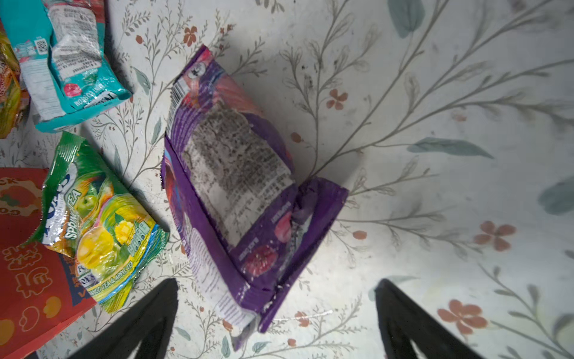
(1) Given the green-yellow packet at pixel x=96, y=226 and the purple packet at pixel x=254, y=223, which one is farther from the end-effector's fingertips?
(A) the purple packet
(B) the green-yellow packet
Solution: B
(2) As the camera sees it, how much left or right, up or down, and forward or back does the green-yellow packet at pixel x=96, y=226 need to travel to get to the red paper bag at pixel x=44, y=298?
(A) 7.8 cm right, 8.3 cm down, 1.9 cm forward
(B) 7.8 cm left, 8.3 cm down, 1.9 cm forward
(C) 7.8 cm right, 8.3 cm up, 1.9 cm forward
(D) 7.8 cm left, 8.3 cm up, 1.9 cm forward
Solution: B
